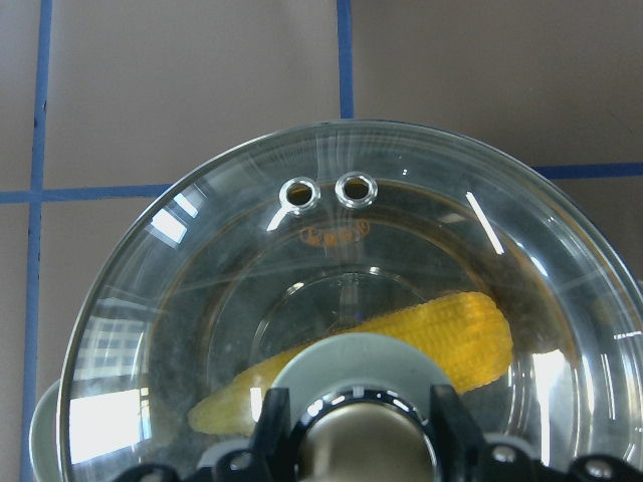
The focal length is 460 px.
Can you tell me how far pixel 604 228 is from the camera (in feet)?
1.08

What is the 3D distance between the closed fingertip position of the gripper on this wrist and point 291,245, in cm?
11.0

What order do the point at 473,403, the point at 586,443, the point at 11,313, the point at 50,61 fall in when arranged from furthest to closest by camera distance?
the point at 50,61, the point at 11,313, the point at 473,403, the point at 586,443

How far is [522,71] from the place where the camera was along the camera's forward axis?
0.34 m

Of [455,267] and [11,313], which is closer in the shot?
[455,267]

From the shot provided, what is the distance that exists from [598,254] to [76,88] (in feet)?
1.24

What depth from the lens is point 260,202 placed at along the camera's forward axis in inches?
9.07

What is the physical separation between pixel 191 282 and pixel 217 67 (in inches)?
7.96

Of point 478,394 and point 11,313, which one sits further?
point 11,313

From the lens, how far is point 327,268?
0.26 meters

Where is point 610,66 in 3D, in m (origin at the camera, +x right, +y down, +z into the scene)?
(0.209, -0.127, 0.342)

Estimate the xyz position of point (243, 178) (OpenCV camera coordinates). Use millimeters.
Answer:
(-40, -28, 222)

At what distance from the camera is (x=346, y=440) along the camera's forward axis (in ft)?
0.44

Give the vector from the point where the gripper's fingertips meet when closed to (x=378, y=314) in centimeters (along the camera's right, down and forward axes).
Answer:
(1.8, -1.6, 10.8)

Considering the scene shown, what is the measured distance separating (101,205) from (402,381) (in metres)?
0.29

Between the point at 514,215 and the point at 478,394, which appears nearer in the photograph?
the point at 514,215

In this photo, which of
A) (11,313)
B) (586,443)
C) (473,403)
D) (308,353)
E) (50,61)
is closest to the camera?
(308,353)

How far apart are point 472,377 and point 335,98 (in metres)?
0.22

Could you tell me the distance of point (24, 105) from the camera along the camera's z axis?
0.37 m

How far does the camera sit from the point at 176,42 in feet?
1.20

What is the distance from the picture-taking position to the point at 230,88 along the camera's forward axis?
358 millimetres

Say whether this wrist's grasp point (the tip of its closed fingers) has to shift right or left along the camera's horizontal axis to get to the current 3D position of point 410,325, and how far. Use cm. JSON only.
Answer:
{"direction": "right", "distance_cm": 3.2}

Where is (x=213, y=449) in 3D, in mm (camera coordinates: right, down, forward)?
(-27, 51, 111)

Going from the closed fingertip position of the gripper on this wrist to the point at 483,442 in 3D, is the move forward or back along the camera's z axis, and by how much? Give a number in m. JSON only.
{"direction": "back", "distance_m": 0.042}

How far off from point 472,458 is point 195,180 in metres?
0.16

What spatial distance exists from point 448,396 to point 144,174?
0.29 m

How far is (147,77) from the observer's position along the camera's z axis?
14.32 inches
